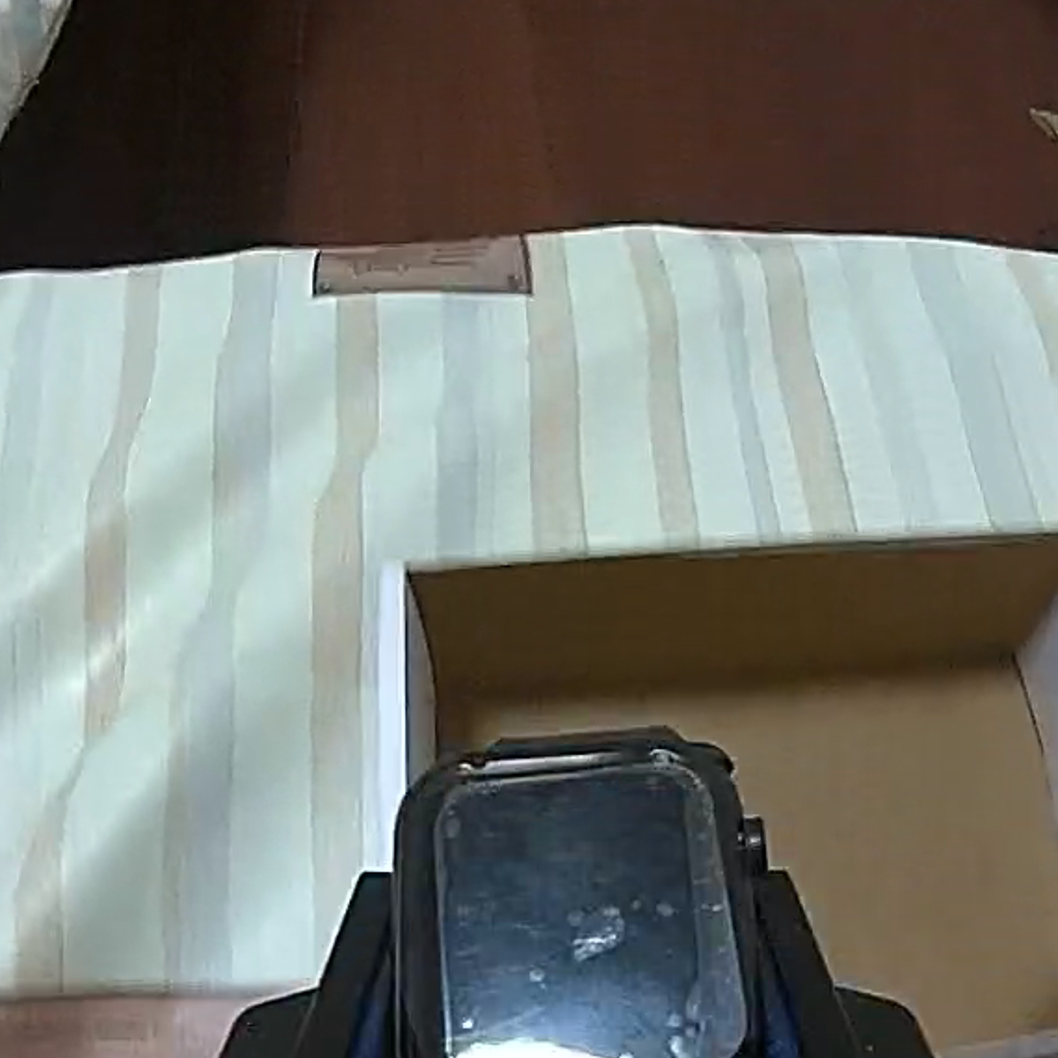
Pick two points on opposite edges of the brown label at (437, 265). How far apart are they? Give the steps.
Physical span ≈ 7.4 cm
Endpoints: (314, 267), (528, 265)
Span in the image = √((528 - 314)² + (267 - 265)²) = 214 px
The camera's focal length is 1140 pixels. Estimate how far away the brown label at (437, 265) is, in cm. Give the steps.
Depth = focal length · physical span / span in the image = 1140 · 7.4 / 214 = 39.4 cm
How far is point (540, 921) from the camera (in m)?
0.100
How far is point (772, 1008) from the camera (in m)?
0.097
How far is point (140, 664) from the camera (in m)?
0.302
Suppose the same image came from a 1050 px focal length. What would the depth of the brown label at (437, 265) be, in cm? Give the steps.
Depth = focal length · physical span / span in the image = 1050 · 7.4 / 214 = 36.3 cm
